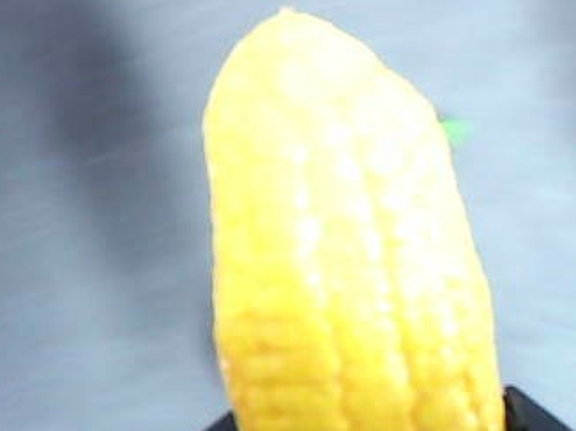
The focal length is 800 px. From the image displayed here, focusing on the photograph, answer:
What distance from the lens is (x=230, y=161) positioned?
4.80 inches

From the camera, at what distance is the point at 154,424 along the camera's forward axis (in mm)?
342

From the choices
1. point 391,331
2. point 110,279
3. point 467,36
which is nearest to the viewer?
point 391,331

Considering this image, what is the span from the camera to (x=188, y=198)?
365 mm

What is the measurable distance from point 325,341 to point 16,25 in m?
0.283

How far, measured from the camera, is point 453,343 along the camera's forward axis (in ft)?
0.393

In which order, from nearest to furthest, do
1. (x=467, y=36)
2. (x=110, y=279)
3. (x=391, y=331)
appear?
(x=391, y=331)
(x=110, y=279)
(x=467, y=36)

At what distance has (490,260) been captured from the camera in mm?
402

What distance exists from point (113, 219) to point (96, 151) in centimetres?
3.0

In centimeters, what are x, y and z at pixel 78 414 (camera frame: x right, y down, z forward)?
(-8.4, 8.0, 33.4)

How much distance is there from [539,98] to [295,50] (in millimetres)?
336

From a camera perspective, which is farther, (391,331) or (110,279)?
(110,279)

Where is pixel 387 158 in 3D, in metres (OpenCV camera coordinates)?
(0.015, -0.009, 0.119)

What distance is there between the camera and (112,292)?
1.142 ft

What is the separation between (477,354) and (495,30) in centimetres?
34.2

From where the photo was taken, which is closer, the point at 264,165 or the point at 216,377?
the point at 264,165

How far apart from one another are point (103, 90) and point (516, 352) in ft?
0.763

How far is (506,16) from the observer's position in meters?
0.434

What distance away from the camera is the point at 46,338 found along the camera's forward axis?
0.337m

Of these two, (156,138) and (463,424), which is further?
(156,138)

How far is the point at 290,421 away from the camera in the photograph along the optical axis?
0.124 meters

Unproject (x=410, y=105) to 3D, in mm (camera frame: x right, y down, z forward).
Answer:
(19, -17, 125)

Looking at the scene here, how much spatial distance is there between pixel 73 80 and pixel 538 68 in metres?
0.240
